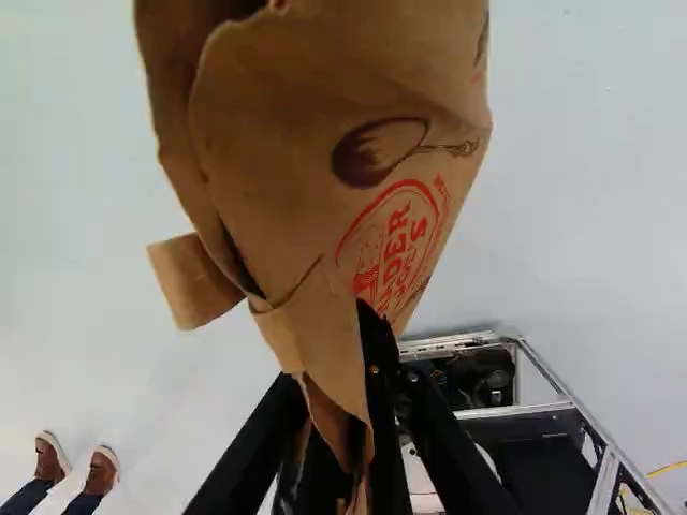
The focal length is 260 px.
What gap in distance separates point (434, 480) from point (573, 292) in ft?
2.749

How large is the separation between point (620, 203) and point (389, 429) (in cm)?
87.1

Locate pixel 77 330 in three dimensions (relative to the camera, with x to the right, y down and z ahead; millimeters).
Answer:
(-1046, 244, 939)

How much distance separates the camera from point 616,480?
13.39 inches

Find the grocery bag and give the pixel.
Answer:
(302, 129)

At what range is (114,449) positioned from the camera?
1.122 m

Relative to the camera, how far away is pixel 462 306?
0.751 meters

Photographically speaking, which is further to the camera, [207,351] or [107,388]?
[107,388]

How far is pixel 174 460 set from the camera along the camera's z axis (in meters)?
1.105

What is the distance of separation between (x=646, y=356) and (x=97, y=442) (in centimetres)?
216.5

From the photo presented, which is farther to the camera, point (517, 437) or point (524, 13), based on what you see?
point (524, 13)

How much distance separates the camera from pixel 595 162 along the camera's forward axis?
60.8cm

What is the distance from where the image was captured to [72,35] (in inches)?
24.74

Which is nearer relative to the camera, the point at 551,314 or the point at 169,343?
the point at 551,314

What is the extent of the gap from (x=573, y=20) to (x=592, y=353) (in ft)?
2.828

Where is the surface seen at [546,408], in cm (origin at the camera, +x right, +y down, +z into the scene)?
(35.0, 25.7, 45.7)

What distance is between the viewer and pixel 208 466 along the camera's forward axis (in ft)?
3.568

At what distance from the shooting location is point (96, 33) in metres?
0.624
